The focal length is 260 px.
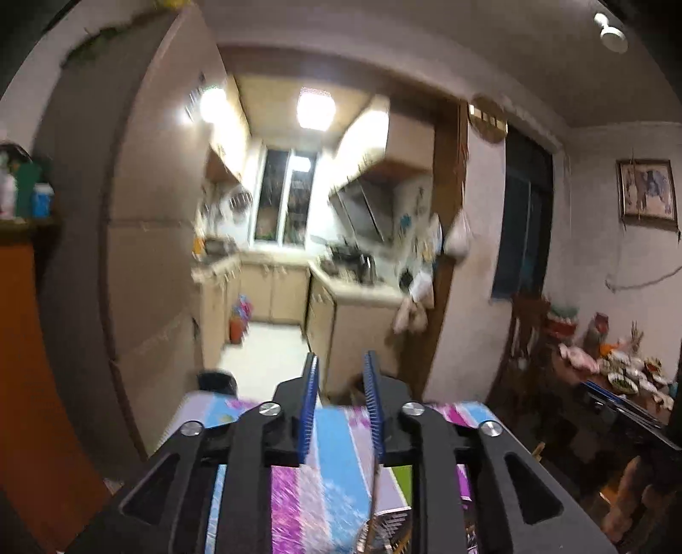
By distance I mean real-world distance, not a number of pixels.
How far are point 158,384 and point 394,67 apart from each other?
5.960ft

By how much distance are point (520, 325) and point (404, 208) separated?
1.28 meters

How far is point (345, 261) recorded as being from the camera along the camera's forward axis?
2.14 meters

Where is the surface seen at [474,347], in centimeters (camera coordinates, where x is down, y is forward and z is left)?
(37.3, 154.1, -88.5)

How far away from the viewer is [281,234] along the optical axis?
3.30 meters

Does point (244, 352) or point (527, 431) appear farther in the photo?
point (244, 352)

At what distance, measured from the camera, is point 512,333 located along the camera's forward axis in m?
1.58

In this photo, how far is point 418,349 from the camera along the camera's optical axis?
5.203ft

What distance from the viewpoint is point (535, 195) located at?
1.56m

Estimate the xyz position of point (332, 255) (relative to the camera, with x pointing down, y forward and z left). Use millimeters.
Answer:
(-332, 2448, 70)

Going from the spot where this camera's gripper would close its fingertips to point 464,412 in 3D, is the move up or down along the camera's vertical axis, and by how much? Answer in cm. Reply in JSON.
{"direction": "down", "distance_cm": 29.0}

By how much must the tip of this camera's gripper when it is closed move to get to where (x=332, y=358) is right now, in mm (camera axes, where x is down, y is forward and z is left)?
(401, 1511, 48)

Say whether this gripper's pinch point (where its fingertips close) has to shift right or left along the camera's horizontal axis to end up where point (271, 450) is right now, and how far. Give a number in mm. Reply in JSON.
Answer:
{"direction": "left", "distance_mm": 19}

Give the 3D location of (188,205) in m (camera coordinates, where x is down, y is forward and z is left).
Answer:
(-0.320, 0.834, 0.572)

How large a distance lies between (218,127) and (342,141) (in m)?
1.53

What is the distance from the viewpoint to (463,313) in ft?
4.75

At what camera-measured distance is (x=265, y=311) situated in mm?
2922

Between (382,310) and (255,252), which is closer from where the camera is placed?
(382,310)

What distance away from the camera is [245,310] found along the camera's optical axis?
2.60 metres

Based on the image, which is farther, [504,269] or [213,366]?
[213,366]

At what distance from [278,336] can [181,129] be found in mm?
2341

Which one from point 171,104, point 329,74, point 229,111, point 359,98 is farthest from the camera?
point 359,98

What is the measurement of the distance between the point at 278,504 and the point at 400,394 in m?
0.37

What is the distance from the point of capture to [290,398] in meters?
0.09

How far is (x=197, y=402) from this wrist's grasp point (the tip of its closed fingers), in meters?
0.52

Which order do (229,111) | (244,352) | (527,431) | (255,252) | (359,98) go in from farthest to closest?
(255,252), (244,352), (359,98), (229,111), (527,431)

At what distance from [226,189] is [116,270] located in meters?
2.82
